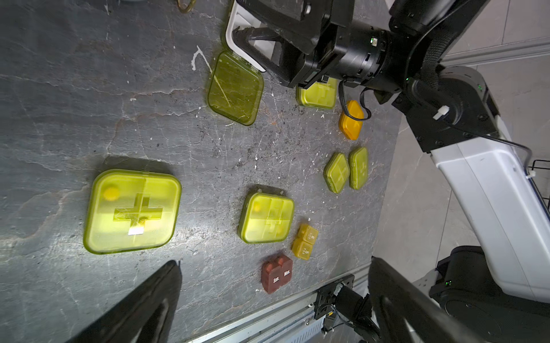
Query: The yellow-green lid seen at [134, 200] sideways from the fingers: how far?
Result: left 5.0in
